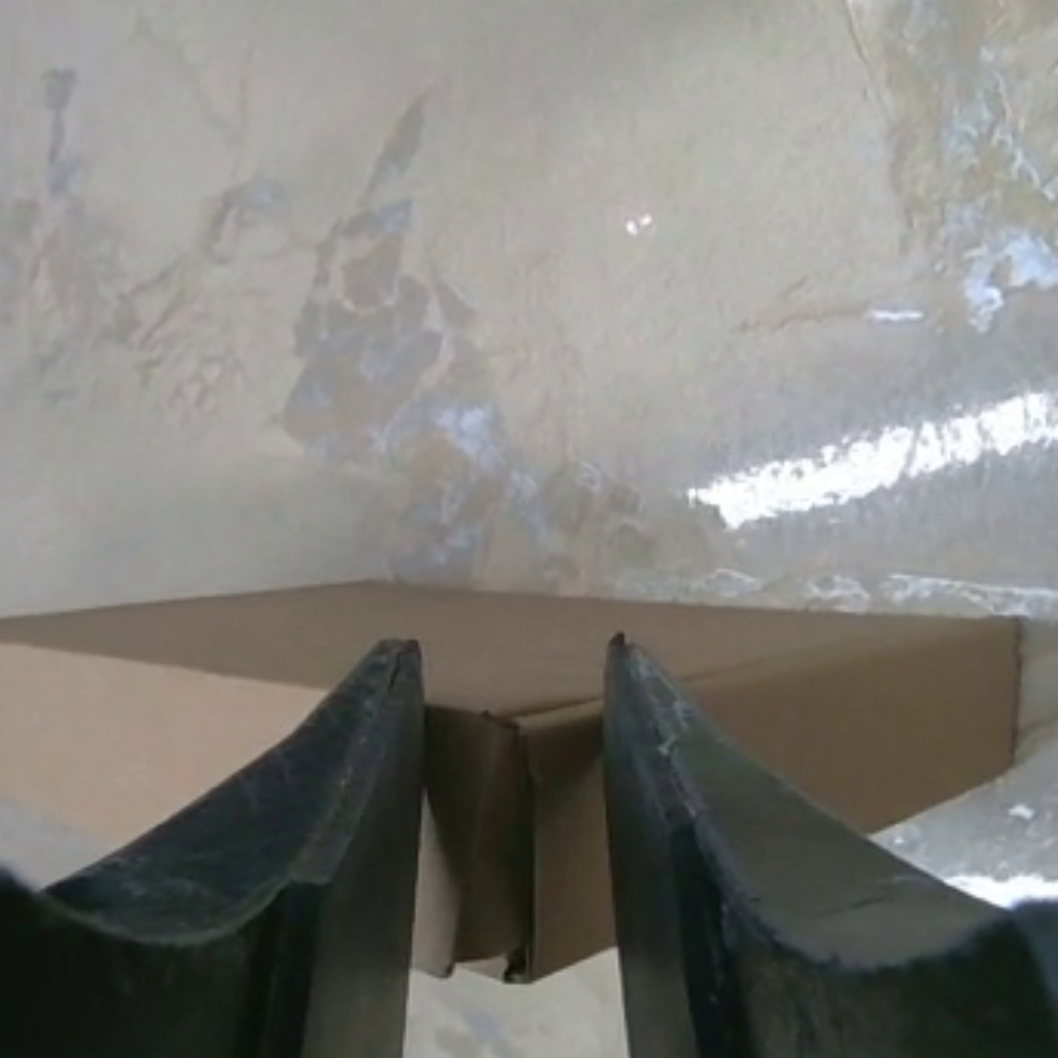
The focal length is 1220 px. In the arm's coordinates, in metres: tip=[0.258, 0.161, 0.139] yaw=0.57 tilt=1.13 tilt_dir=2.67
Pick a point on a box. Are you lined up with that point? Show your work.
Box: at (103, 718)
Going straight down, the gripper lands at: (755, 647)
Error right in the image: about -0.098 m
Error up in the image: about -0.016 m
Image right, in the arm's axes = (cos(yaw), sin(yaw)) = (cos(0.57), sin(0.57)) = (0.842, 0.540)
Image up, in the arm's axes = (-sin(yaw), cos(yaw)) = (-0.540, 0.842)
Move = error right * image right + error up * image up = -0.098 * (0.842, 0.540) + (-0.016) * (-0.540, 0.842) = (-0.074, -0.066) m
New position = tip + move = (0.258, 0.161) + (-0.074, -0.066) = (0.184, 0.095) m
Length of the move = sqrt((-0.074)^2 + (-0.066)^2) = 0.099 m
Lined up (within 0.02 m)? 0.099 >= 0.02, so no
